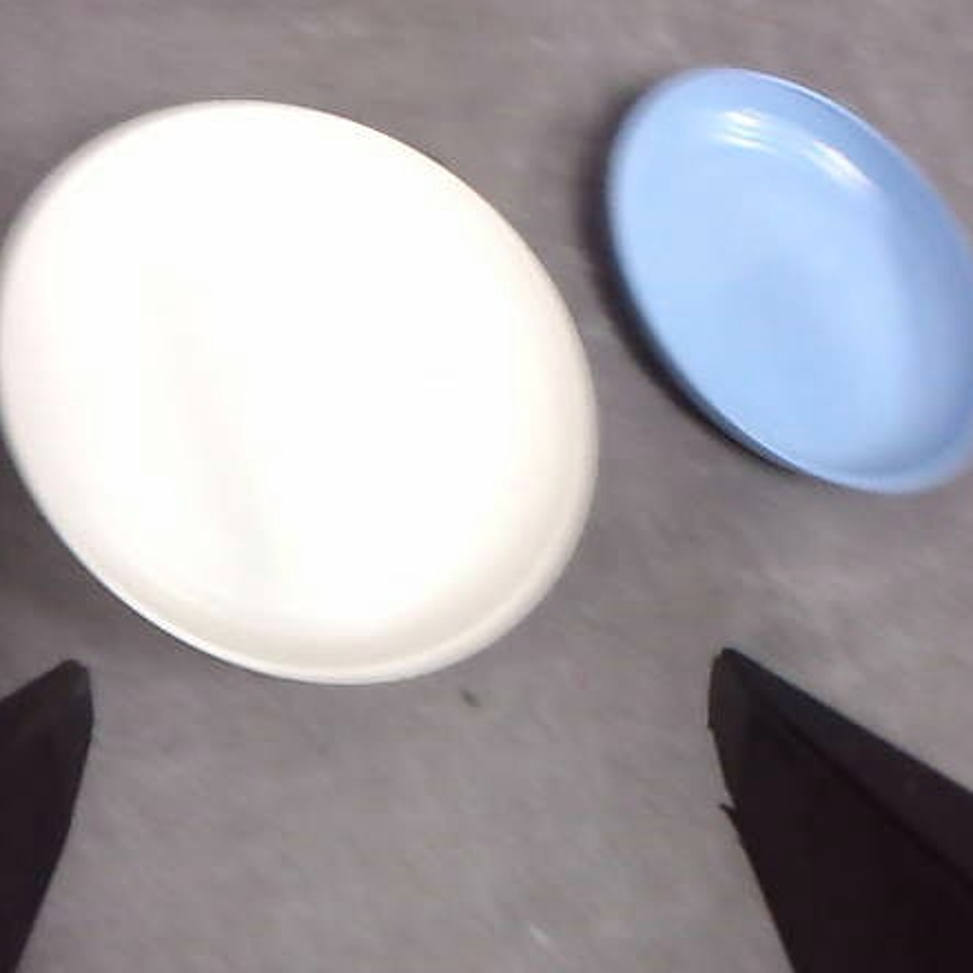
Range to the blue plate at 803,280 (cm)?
46.4 centimeters
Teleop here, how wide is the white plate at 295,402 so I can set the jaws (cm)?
20.9 centimeters
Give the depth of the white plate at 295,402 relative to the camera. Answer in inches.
13.9 inches
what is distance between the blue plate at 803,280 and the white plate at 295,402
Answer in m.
0.255 meters
